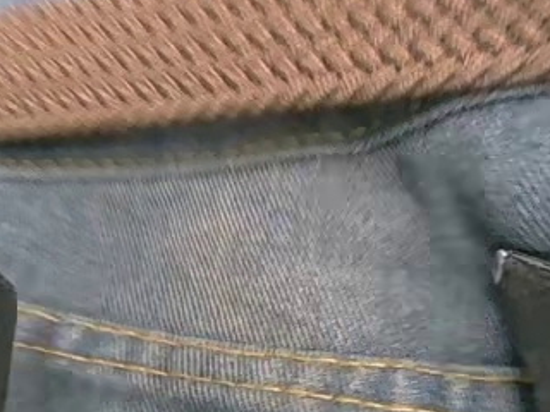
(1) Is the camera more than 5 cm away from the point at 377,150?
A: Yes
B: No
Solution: A
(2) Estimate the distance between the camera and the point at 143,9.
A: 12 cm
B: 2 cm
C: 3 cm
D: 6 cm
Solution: A
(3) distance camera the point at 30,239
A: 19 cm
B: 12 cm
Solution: B
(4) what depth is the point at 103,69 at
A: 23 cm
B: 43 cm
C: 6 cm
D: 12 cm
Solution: D
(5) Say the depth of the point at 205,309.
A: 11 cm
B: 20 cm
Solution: A
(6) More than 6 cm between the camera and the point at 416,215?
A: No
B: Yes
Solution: B
